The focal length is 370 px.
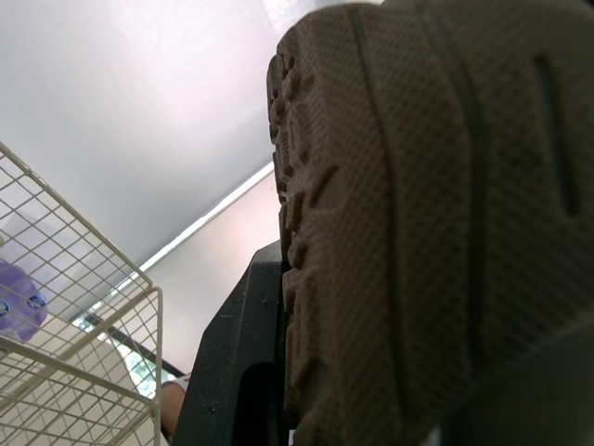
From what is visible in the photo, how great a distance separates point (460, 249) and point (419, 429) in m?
0.03

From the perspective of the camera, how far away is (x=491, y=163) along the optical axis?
0.178ft

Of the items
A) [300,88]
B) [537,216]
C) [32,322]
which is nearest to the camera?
[537,216]

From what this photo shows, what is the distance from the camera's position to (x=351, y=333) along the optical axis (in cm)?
6.2

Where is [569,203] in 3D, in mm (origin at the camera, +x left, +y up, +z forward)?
(-39, 3, 52)

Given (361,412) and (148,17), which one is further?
(148,17)

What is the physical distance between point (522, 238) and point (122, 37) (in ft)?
2.71

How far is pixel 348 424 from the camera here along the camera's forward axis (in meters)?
0.06

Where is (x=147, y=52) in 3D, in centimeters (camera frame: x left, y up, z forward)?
(30.9, 34.6, 73.6)

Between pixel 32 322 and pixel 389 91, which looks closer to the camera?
pixel 389 91

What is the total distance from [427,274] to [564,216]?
2.1cm

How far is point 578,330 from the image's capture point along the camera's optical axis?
0.05 meters

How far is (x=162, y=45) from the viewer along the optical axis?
0.74 metres

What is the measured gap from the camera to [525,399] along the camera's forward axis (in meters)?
0.05

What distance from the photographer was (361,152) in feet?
0.20

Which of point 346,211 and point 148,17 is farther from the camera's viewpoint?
point 148,17

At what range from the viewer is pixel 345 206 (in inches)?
2.50

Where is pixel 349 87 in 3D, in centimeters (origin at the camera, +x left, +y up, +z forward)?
(-0.9, 2.4, 6.4)

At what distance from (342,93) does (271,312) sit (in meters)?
0.04

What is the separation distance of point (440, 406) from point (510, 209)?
3.2 centimetres

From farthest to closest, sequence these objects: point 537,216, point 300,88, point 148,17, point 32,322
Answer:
1. point 148,17
2. point 32,322
3. point 300,88
4. point 537,216

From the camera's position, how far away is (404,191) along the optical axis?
0.06 metres

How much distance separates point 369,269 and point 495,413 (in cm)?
2.9
